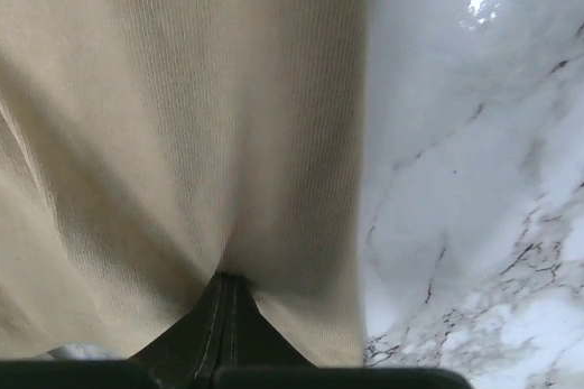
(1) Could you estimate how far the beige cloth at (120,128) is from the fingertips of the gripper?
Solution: around 66 millimetres
